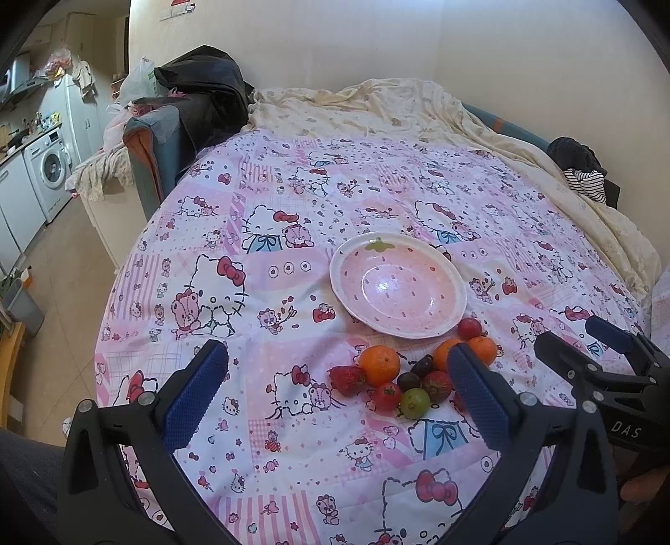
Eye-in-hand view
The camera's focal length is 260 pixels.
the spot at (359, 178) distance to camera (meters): 0.577
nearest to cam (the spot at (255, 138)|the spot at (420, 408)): spot at (420, 408)
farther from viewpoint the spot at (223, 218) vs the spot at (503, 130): spot at (503, 130)
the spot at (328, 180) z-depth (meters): 0.555
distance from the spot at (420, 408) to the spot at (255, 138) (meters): 0.733
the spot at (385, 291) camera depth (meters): 0.361
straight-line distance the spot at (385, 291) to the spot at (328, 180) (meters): 0.312
